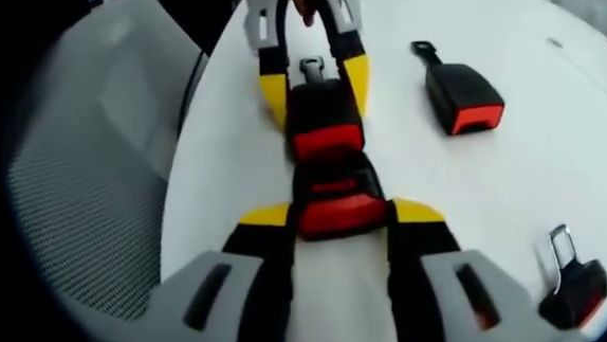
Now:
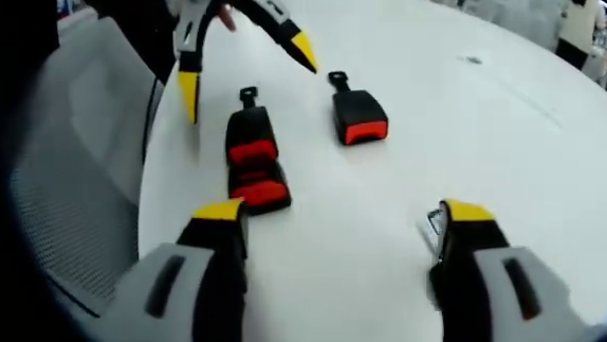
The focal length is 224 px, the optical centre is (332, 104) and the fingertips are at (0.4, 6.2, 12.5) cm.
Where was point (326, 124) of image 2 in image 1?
[421, 105]
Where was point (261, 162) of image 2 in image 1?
[344, 157]
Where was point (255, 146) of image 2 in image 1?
[333, 133]
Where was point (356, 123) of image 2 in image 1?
[469, 106]
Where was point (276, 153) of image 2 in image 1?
[362, 142]
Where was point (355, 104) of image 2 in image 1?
[461, 81]
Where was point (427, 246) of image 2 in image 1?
[542, 275]
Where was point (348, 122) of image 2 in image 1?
[459, 104]
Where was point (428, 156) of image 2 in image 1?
[542, 154]
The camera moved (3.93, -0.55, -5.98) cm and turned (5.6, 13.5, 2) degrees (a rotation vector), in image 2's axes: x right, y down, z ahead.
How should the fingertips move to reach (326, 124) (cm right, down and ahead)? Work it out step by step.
Match in image 1: (421, 105)
Lens distortion: too large to triangulate
Depth ~ 25.3 cm
Right of the camera = (x - centre x) * depth / focal length = (326 - 332) * 25.3 / 224 = -0.7 cm
Down from the camera = (y - centre y) * depth / focal length = (124 - 104) * 25.3 / 224 = 2.3 cm
Offset = (right, down, depth) - fingertips = (-0.7, 2.3, 25.3) - (0.4, 6.2, 12.5) = (-1.1, -3.9, 12.8) cm
Would closing now pinch that exact spot? no
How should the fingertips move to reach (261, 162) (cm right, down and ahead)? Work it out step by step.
Match in image 1: (344, 157)
Lens distortion: too large to triangulate
Depth ~ 17.7 cm
Right of the camera ~ -6.0 cm
Down from the camera ~ 4.9 cm
Offset = (right, down, depth) - fingertips = (-6.0, 4.9, 17.7) - (0.4, 6.2, 12.5) = (-6.4, -1.3, 5.2) cm
Would closing now pinch that exact spot? no
